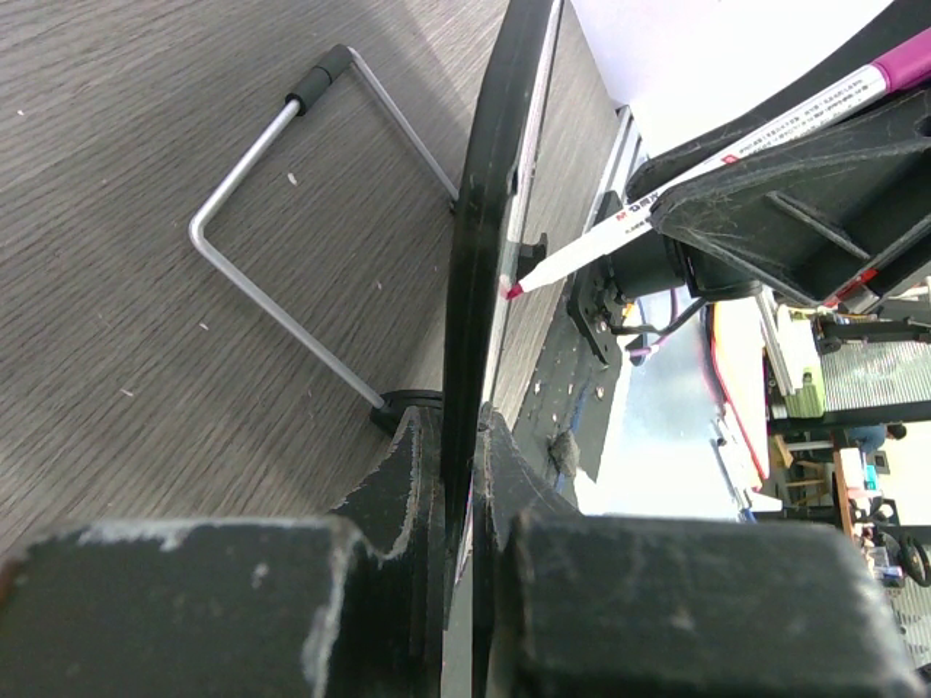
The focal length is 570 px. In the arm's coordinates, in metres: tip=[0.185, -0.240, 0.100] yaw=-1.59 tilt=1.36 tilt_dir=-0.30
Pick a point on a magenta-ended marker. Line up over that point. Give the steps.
Magenta-ended marker: at (904, 66)
Going straight down, the gripper lands at: (254, 458)
Offset right in the picture ≈ 0.068 m
Offset up in the picture ≈ 0.103 m
Picture right, in the arm's axes = (cos(yaw), sin(yaw)) = (cos(-1.59), sin(-1.59)) = (-0.019, -1.000)
Picture up, in the arm's axes = (-sin(yaw), cos(yaw)) = (1.000, -0.019)
Move = offset right * picture right + offset up * picture up = 0.068 * (-0.019, -1.000) + 0.103 * (1.000, -0.019) = (0.102, -0.070) m
Target = tip + move = (0.185, -0.240) + (0.102, -0.070) = (0.287, -0.310) m
Length of the move = sqrt(0.102^2 + (-0.070)^2) = 0.124 m
Lined up before the move (within 0.02 m)? 0.124 >= 0.02, so no
